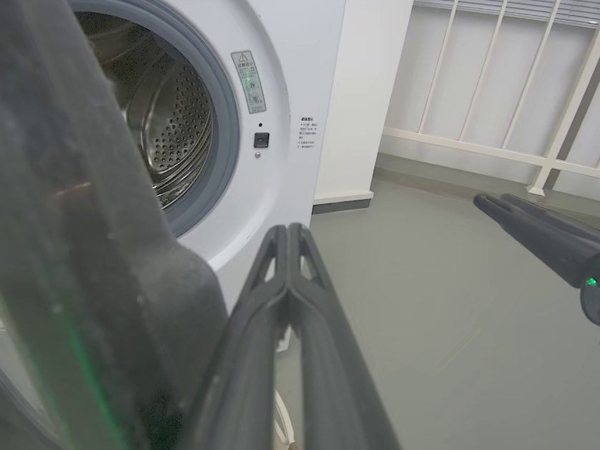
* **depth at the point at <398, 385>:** 73.8 centimetres
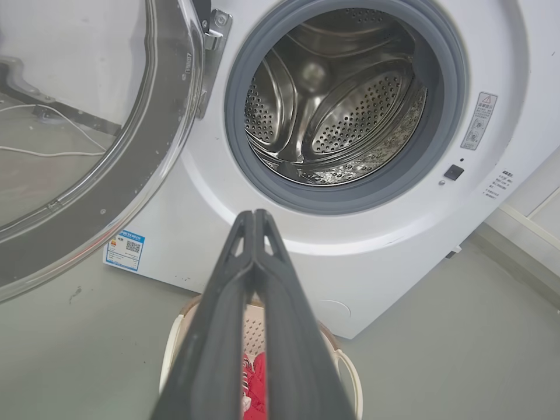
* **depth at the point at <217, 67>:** 38.4 centimetres
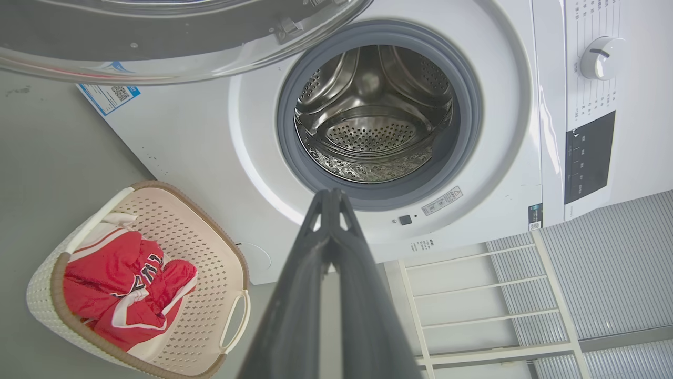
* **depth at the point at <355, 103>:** 81.2 centimetres
